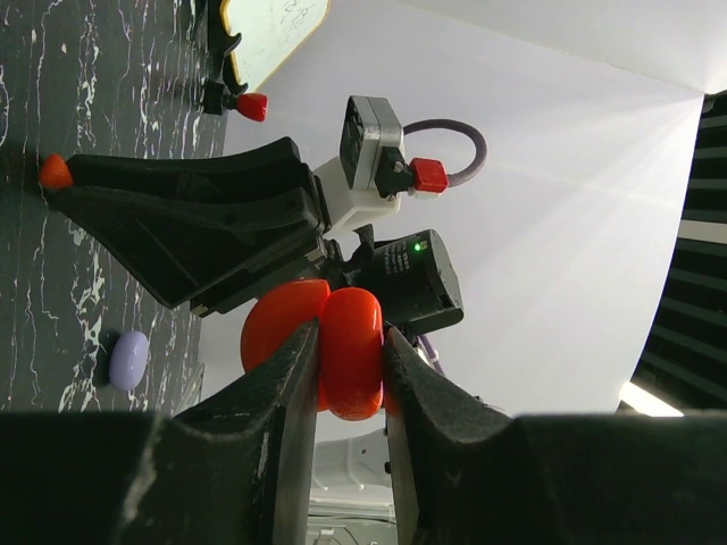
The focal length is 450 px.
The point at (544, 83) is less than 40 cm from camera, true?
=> no
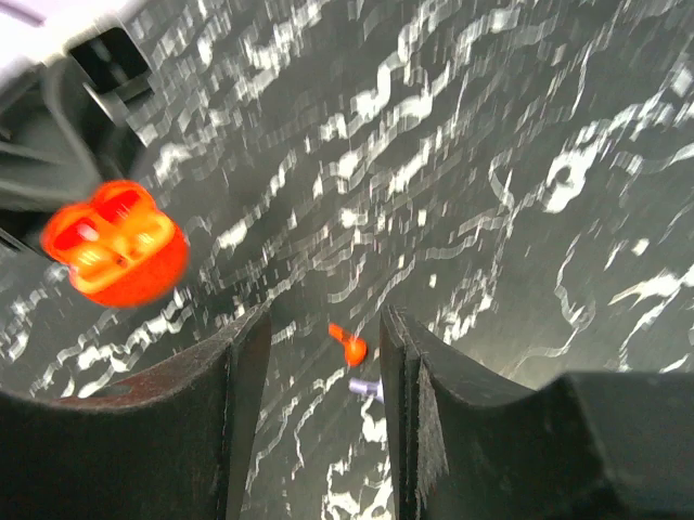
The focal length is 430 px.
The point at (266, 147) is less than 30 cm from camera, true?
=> no
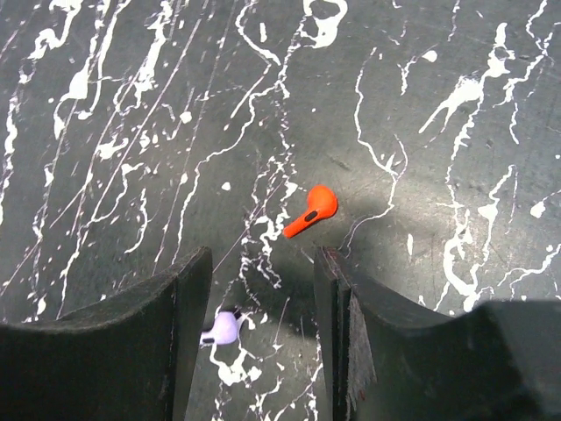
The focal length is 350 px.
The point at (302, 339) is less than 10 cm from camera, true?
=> no
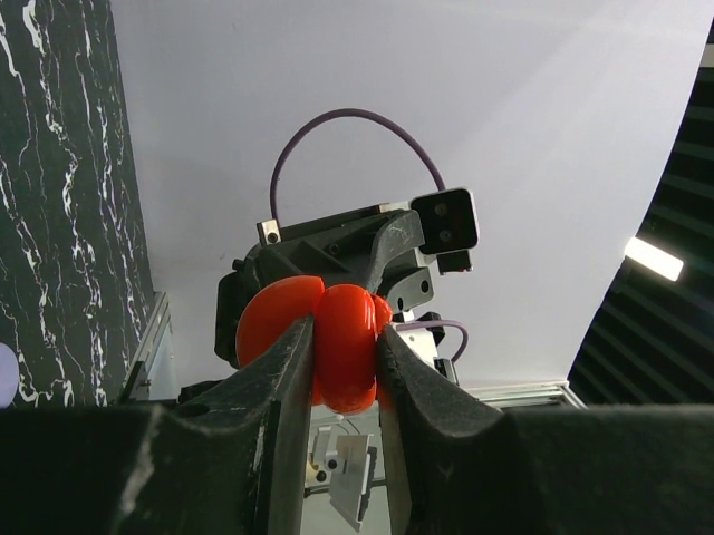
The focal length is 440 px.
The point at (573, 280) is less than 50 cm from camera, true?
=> no
